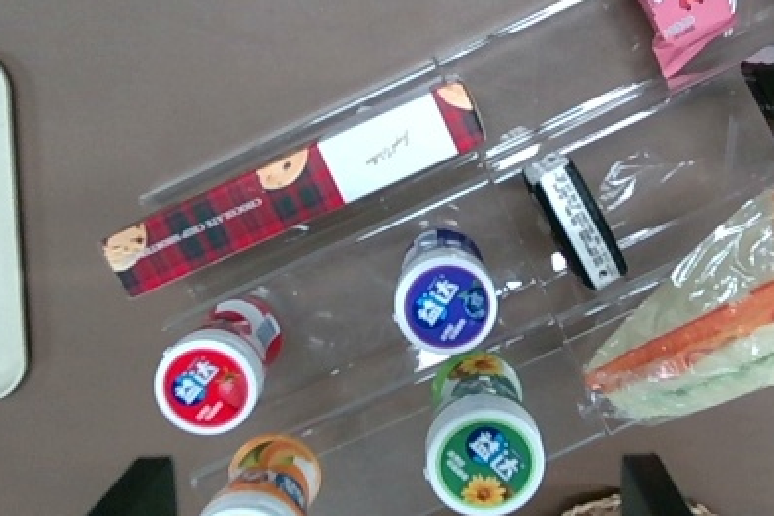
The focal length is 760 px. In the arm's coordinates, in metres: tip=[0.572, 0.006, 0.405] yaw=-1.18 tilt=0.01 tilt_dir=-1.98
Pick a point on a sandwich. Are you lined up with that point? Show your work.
Sandwich: pixel (753, 314)
Spot straight below the gripper: (439, 201)
Gap right in the picture ≈ 0.142 m
Gap up in the picture ≈ -0.024 m
Picture right, in the arm's axes = (cos(yaw), sin(yaw)) = (cos(-1.18), sin(-1.18)) = (0.381, -0.925)
Picture up, in the arm's axes = (-sin(yaw), cos(yaw)) = (0.925, 0.381)
Move = gap right × picture right + gap up × picture up = 0.142 × (0.381, -0.925) + (-0.024) × (0.925, 0.381) = (0.032, -0.140) m
New position = tip + move = (0.572, 0.006) + (0.032, -0.140) = (0.604, -0.134) m
Length of the move = √(0.032² + (-0.140)²) = 0.144 m
Lined up (within 0.02 m)? 0.144 ≥ 0.02, so no
